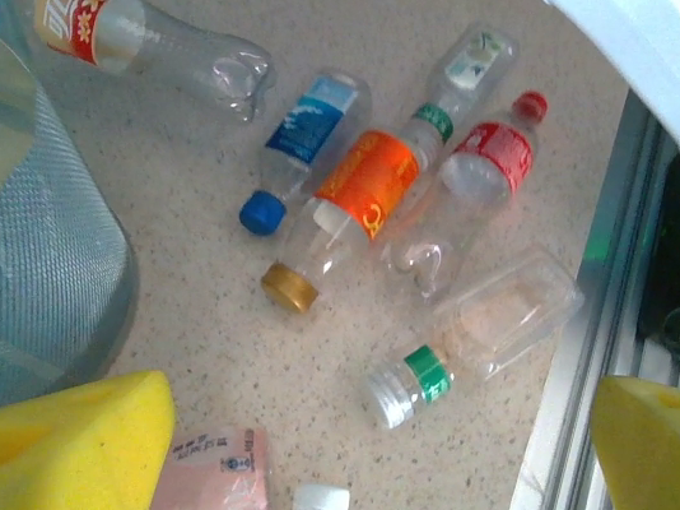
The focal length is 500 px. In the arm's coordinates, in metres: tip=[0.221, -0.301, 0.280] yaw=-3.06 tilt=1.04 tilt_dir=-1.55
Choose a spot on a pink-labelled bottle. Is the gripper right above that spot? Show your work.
Pink-labelled bottle: at (214, 474)
Where the gripper would land: (340, 486)
Offset right in the image ≈ -0.068 m
Offset up in the image ≈ 0.003 m
Image right, in the arm's axes = (cos(yaw), sin(yaw)) = (cos(-3.06), sin(-3.06)) = (-0.997, -0.082)
Image up, in the arm's axes = (-sin(yaw), cos(yaw)) = (0.082, -0.997)
Move = offset right × image right + offset up × image up = -0.068 × (-0.997, -0.082) + 0.003 × (0.082, -0.997) = (0.068, 0.003) m
New position = tip + move = (0.221, -0.301) + (0.068, 0.003) = (0.289, -0.298) m
Distance to move = √(0.068² + 0.003²) = 0.068 m
Lined up (within 0.02 m)? 0.068 ≥ 0.02, so no
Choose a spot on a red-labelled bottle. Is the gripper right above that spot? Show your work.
Red-labelled bottle: at (485, 162)
Where the gripper would land: (340, 486)
Offset right in the image ≈ 0.104 m
Offset up in the image ≈ 0.224 m
Image right, in the arm's axes = (cos(yaw), sin(yaw)) = (cos(-3.06), sin(-3.06)) = (-0.997, -0.082)
Image up, in the arm's axes = (-sin(yaw), cos(yaw)) = (0.082, -0.997)
Move = offset right × image right + offset up × image up = 0.104 × (-0.997, -0.082) + 0.224 × (0.082, -0.997) = (-0.085, -0.232) m
New position = tip + move = (0.221, -0.301) + (-0.085, -0.232) = (0.136, -0.533) m
Distance to move = √((-0.085)² + (-0.232)²) = 0.247 m
Lined up (within 0.02 m)? 0.247 ≥ 0.02, so no
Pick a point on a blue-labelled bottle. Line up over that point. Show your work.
Blue-labelled bottle: at (307, 124)
Where the gripper would land: (340, 486)
Offset right in the image ≈ -0.038 m
Offset up in the image ≈ 0.253 m
Image right, in the arm's axes = (cos(yaw), sin(yaw)) = (cos(-3.06), sin(-3.06)) = (-0.997, -0.082)
Image up, in the arm's axes = (-sin(yaw), cos(yaw)) = (0.082, -0.997)
Move = offset right × image right + offset up × image up = -0.038 × (-0.997, -0.082) + 0.253 × (0.082, -0.997) = (0.059, -0.249) m
New position = tip + move = (0.221, -0.301) + (0.059, -0.249) = (0.280, -0.550) m
Distance to move = √(0.059² + (-0.249)²) = 0.256 m
Lined up already (within 0.02 m)? 0.256 ≥ 0.02, so no
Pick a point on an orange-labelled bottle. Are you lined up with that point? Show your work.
Orange-labelled bottle: at (371, 179)
Where the gripper would land: (340, 486)
Offset right in the image ≈ 0.014 m
Offset up in the image ≈ 0.203 m
Image right, in the arm's axes = (cos(yaw), sin(yaw)) = (cos(-3.06), sin(-3.06)) = (-0.997, -0.082)
Image up, in the arm's axes = (-sin(yaw), cos(yaw)) = (0.082, -0.997)
Move = offset right × image right + offset up × image up = 0.014 × (-0.997, -0.082) + 0.203 × (0.082, -0.997) = (0.003, -0.204) m
New position = tip + move = (0.221, -0.301) + (0.003, -0.204) = (0.224, -0.505) m
Distance to move = √(0.003² + (-0.204)²) = 0.204 m
Lined up (within 0.02 m)? 0.204 ≥ 0.02, so no
